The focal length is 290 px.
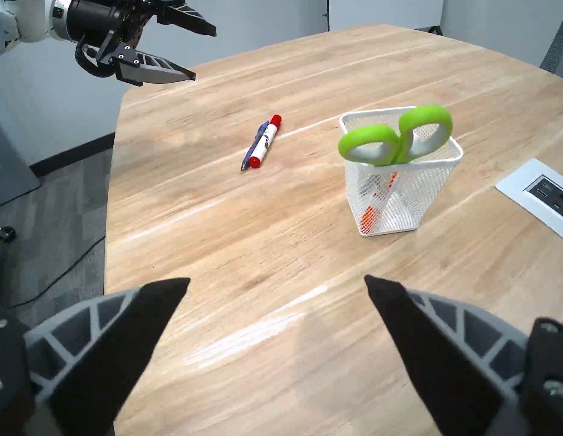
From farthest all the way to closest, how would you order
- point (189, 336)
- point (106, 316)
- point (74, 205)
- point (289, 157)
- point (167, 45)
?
point (167, 45) → point (74, 205) → point (289, 157) → point (189, 336) → point (106, 316)

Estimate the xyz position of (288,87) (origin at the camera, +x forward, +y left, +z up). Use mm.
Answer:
(624, -15, 289)

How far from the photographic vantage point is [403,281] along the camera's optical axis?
11.25 inches

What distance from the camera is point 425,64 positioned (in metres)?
0.66

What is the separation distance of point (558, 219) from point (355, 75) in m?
0.50

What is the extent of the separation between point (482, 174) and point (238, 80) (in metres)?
0.56

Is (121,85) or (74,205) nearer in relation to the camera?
(74,205)

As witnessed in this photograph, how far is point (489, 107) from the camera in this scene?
19.79 inches

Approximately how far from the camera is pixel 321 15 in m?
2.03

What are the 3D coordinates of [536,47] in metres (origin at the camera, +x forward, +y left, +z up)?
(1.731, -1.905, 1.244)

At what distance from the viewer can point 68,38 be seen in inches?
12.06

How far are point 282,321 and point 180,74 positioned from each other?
291mm

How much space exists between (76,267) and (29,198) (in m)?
0.87

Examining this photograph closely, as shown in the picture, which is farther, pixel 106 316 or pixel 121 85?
pixel 121 85

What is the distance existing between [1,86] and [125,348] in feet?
7.35

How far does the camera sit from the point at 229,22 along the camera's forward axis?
5.877 ft

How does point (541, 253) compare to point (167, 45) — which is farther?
point (167, 45)

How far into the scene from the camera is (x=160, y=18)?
0.35 meters

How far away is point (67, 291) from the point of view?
1.18 metres

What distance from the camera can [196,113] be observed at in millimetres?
576

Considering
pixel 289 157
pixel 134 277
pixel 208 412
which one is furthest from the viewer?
pixel 289 157

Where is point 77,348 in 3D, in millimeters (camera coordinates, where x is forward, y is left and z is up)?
(71, 55, -36)

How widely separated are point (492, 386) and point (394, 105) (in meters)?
0.56
